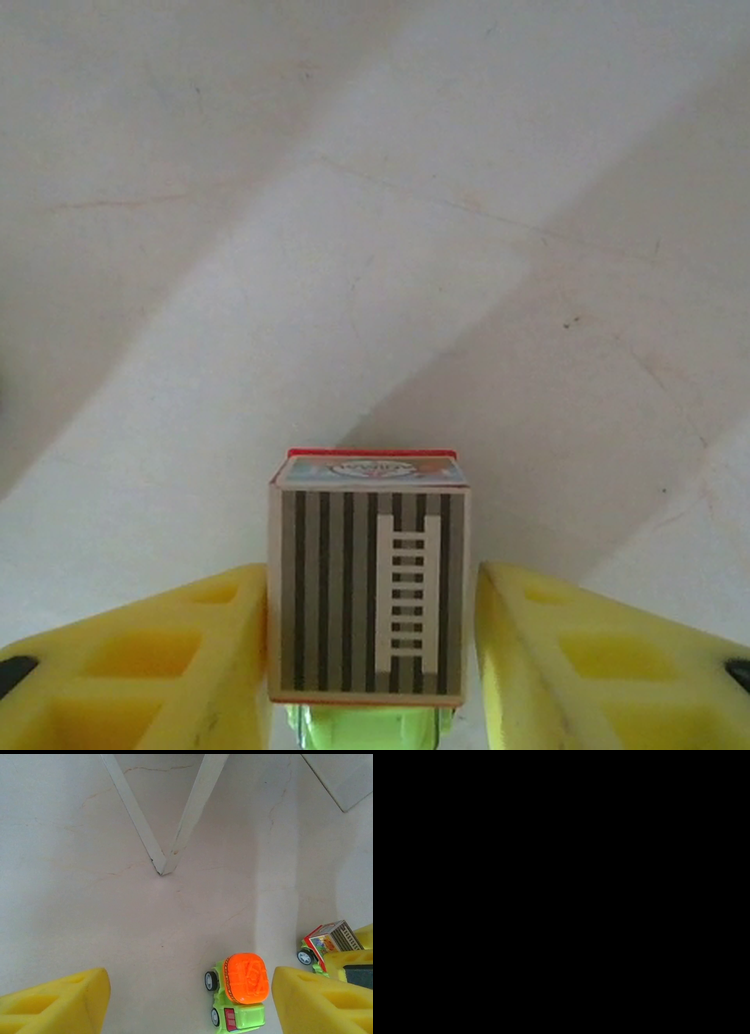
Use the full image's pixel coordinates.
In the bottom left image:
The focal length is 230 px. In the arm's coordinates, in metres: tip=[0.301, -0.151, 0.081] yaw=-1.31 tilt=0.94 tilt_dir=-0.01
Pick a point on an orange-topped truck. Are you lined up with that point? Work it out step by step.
Orange-topped truck: pixel (239, 990)
Spot straight below the gripper: (156, 988)
Error right in the image: about 0.042 m
Error up in the image: about -0.003 m
Image right, in the arm's axes = (cos(yaw), sin(yaw)) = (cos(-1.31), sin(-1.31)) = (0.258, -0.966)
Image up, in the arm's axes = (-sin(yaw), cos(yaw)) = (0.966, 0.258)
Move = error right * image right + error up * image up = 0.042 * (0.258, -0.966) + (-0.003) * (0.966, 0.258) = (0.008, -0.041) m
New position = tip + move = (0.301, -0.151) + (0.008, -0.041) = (0.309, -0.192) m
Length of the move = sqrt(0.008^2 + (-0.041)^2) = 0.042 m
Lined up (within 0.02 m)? 0.042 >= 0.02, so no
